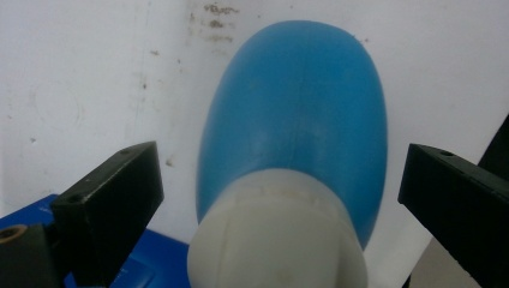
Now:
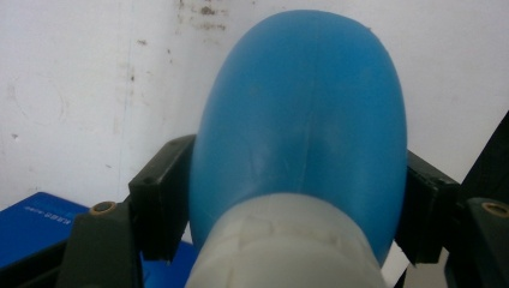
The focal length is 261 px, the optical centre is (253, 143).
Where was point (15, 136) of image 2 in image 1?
[32, 140]
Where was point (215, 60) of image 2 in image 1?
[222, 69]
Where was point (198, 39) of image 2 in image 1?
[207, 49]
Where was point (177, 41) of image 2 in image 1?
[187, 52]
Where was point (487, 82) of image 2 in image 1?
[484, 91]
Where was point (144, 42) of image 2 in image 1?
[156, 53]
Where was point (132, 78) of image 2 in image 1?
[144, 86]
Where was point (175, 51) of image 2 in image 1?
[185, 60]
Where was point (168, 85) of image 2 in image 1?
[178, 93]
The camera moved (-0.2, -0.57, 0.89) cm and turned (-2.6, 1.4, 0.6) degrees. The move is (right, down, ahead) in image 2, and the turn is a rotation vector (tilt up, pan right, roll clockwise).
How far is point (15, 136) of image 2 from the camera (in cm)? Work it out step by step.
In image 1: (32, 140)
Lens distortion: small
Without the rotation = (32, 140) rotated by (2.6, -1.4, -0.6) degrees = (20, 130)
Parallax in y = 130 − 136 = -6 px, too small to triangulate
Depth ≈ 26.0 cm
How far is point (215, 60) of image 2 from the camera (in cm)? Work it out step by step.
In image 1: (222, 69)
Lens distortion: small
Without the rotation = (222, 69) rotated by (2.6, -1.4, -0.6) degrees = (214, 56)
Parallax in y = 56 − 60 = -4 px, too small to triangulate
Depth ≈ 20.8 cm
